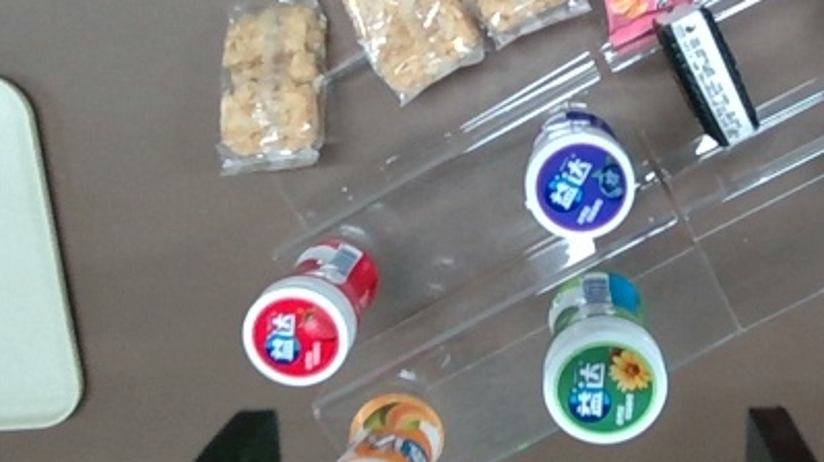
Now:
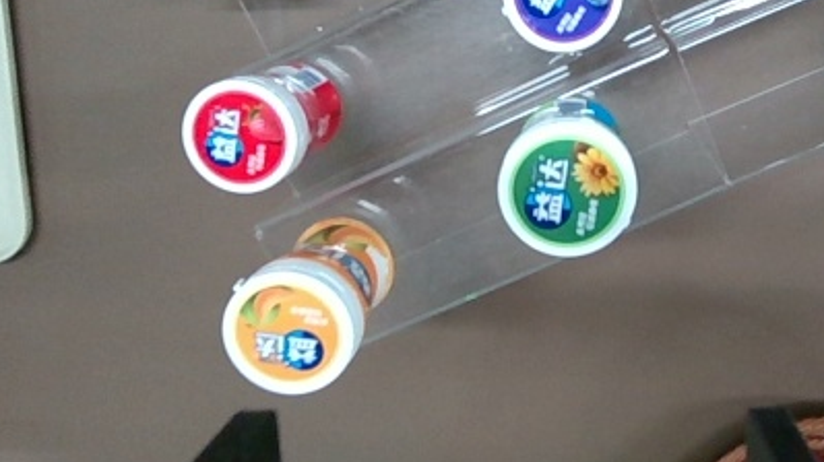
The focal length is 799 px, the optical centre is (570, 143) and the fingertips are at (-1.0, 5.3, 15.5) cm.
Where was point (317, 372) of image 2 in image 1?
out of view
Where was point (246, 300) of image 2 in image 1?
out of view
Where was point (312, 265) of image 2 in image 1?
out of view
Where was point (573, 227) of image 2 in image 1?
[613, 419]
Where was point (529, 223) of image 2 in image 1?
[574, 418]
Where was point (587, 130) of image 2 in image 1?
[618, 334]
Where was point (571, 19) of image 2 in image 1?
[589, 211]
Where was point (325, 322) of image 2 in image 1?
out of view
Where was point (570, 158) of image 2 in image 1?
[606, 361]
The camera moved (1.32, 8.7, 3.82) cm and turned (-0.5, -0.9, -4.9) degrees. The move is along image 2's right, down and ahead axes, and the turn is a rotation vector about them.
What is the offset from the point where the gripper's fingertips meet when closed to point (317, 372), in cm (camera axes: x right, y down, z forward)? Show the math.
In image 1: out of view, so can't triangulate
Depth by eye ≈ 32.7 cm
Right of the camera ≈ -10.5 cm
Down from the camera ≈ 9.5 cm
Offset = (right, down, depth) − fingertips = (-10.5, 9.5, 32.7) − (-1.0, 5.3, 15.5) = (-9.5, 4.2, 17.2) cm
Would closing now pinch that exact spot? no
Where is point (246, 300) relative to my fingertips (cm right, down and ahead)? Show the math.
In image 1: out of view, so can't triangulate
Depth by eye ≈ 32.0 cm
Right of the camera = (x − centre x) × depth / focal length = (246 − 570) × 32.0 / 799 = -13.0 cm
Down from the camera = (y − centre y) × depth / focal length = (300 − 143) × 32.0 / 799 = 6.3 cm
Offset = (right, down, depth) − fingertips = (-13.0, 6.3, 32.0) − (-1.0, 5.3, 15.5) = (-12.0, 1.0, 16.5) cm
Would closing now pinch that exact spot? no
